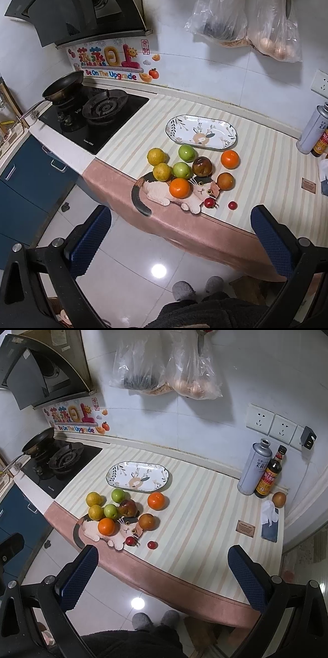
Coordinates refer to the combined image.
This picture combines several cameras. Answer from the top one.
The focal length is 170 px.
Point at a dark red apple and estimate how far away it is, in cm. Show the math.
Position in the image: (202, 166)
Edges: (192, 166), (213, 166)
Size in the image = 213 - 192 = 21 px
Real size ≈ 6.8 cm
Depth = focal length * real size / size in the image = 170 * 6.8 / 21 = 55.0 cm
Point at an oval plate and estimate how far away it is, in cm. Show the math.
Position in the image: (227, 141)
Edges: (165, 126), (237, 138)
Size in the image = sqrt((237 - 165)^2 + (138 - 126)^2) = 73 px
Real size ≈ 28.6 cm
Depth = focal length * real size / size in the image = 170 * 28.6 / 73 = 66.6 cm
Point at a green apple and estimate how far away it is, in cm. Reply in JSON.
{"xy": [187, 153], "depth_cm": 56.6}
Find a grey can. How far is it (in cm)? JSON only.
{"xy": [314, 129], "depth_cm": 49.6}
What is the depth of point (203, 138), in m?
0.65
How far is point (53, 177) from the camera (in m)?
1.11
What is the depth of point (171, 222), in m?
0.47
